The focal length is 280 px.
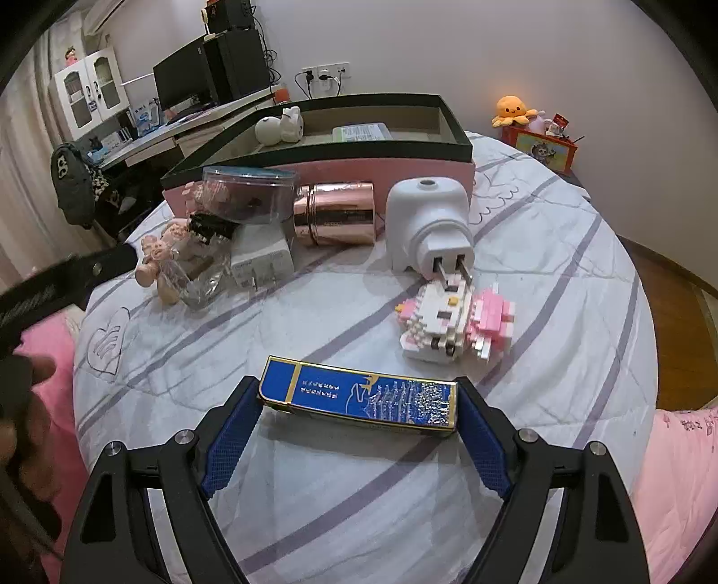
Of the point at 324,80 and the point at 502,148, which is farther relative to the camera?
the point at 324,80

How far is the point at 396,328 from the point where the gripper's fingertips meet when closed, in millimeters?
35

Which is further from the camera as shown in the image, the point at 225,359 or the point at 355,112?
the point at 355,112

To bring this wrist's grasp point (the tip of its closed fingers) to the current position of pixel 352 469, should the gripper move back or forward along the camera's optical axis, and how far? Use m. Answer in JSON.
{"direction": "back", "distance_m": 0.030}

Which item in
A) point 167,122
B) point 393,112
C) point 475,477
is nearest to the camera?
point 475,477

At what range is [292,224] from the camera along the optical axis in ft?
0.576

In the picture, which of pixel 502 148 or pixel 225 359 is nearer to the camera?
pixel 225 359

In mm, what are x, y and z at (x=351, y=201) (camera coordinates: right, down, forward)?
(-2, -64, 159)

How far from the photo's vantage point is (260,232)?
0.575ft

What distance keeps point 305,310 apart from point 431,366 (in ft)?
0.246

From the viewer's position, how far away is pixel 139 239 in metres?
0.239

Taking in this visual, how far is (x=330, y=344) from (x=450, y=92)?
1.343 meters

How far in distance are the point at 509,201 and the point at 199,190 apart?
0.824ft

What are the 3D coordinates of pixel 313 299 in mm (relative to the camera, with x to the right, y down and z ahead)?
(-23, -5, 159)

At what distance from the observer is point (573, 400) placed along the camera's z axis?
0.099 meters

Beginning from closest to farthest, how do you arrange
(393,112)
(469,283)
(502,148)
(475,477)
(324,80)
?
1. (475,477)
2. (469,283)
3. (502,148)
4. (393,112)
5. (324,80)

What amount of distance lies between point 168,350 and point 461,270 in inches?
6.95

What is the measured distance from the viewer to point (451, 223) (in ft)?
0.414

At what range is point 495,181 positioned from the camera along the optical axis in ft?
0.728

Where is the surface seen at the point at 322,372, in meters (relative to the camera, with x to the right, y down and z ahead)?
(-0.012, 0.025, 0.105)

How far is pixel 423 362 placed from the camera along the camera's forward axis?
0.127 meters

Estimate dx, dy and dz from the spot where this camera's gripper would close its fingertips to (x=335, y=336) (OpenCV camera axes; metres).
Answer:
(-0.010, -0.022, 0.012)

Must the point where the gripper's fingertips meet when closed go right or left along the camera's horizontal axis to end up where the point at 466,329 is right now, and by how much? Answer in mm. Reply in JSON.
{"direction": "right", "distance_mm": 48}

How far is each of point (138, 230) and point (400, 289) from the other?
1.051 ft

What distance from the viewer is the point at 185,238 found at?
159mm

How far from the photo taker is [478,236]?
0.176m
